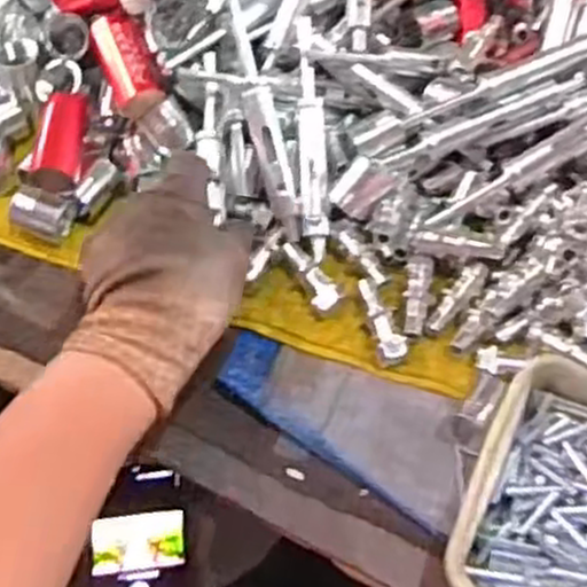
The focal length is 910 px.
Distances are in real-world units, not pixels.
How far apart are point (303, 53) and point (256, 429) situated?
0.241 metres

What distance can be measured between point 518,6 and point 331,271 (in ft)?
0.804

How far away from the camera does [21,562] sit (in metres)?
0.435

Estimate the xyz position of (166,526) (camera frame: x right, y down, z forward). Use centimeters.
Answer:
(-10.1, 18.4, 75.2)

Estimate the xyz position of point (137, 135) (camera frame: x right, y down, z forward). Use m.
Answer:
(-0.103, -0.104, 0.592)

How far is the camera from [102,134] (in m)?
0.592

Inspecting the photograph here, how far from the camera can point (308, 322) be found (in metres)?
0.543

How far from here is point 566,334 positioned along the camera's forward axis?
0.515 meters

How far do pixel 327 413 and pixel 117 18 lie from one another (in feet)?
0.913

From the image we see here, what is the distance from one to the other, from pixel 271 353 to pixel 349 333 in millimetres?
48

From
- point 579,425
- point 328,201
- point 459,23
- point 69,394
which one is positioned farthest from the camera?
point 459,23

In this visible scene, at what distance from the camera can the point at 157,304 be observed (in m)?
0.465

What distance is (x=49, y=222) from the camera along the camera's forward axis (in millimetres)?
559

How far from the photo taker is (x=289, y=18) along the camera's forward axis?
58.8cm

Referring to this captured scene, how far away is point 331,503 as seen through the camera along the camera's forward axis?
0.495 meters

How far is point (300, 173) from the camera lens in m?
0.562

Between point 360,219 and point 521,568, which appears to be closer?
point 521,568

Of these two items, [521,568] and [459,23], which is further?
[459,23]

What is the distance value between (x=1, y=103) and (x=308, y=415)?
296 mm

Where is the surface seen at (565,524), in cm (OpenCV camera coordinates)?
(13.5, 11.3, 46.7)

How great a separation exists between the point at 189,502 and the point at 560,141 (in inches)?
16.43

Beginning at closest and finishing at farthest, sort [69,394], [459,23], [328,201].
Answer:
[69,394], [328,201], [459,23]

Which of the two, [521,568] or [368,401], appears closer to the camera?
[521,568]
